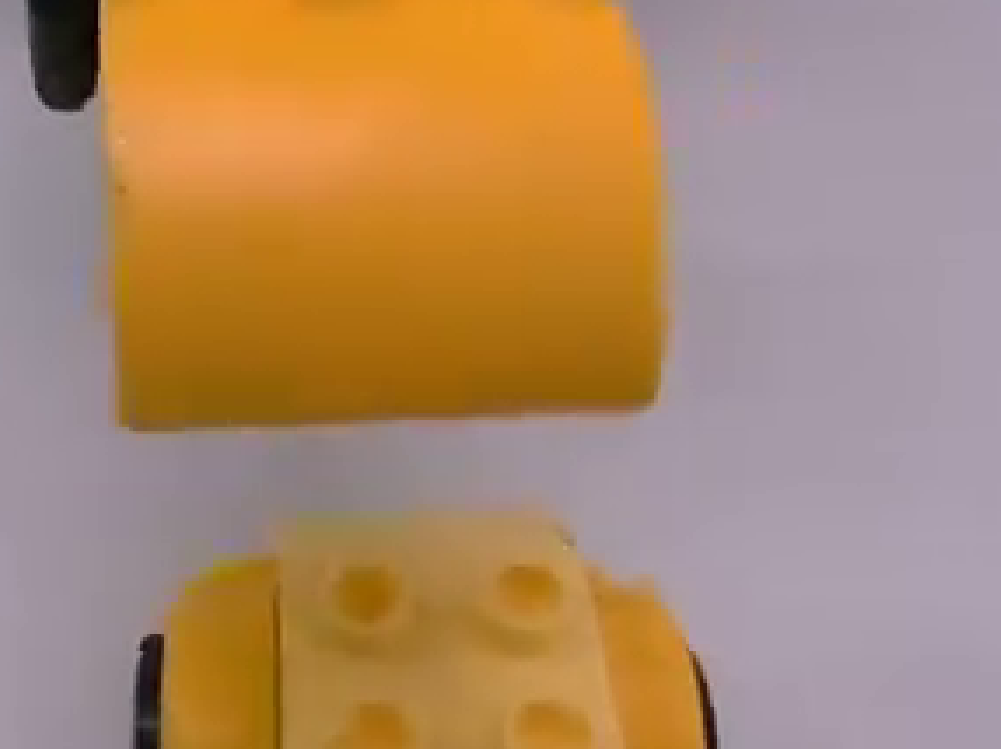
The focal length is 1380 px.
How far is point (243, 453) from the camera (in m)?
0.205
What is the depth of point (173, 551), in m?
0.191
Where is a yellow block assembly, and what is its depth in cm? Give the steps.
Position in the image: (379, 113)
Opposite edges: (108, 128), (653, 105)
Apparent size = √((653 − 108)² + (128 − 105)²) = 545 px
True size ≈ 3.1 cm
Distance = focal length × true size / apparent size = 1380 × 3.1 / 545 = 7.8 cm
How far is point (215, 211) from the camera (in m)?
0.075
